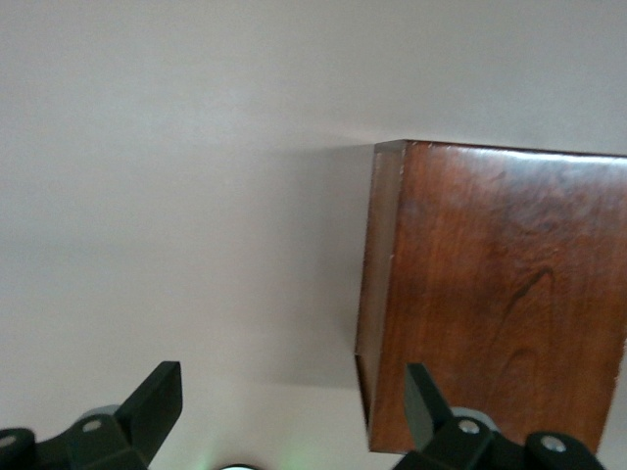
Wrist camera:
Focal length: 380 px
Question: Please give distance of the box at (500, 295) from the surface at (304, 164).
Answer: Looks like 32.4 centimeters.

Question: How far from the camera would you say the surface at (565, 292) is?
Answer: That's 38.4 centimeters.

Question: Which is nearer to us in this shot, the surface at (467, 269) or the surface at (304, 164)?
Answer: The surface at (467, 269) sits closer.

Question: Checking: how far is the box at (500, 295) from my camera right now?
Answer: Approximately 38.5 centimeters.

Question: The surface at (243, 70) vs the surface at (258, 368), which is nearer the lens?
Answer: The nearer one is the surface at (243, 70).

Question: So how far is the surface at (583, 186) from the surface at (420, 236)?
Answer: About 16.1 centimeters, straight-line.

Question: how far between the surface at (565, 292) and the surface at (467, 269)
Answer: approx 10.5 centimeters

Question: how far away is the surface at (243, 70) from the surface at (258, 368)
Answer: That's roughly 47.5 centimeters.

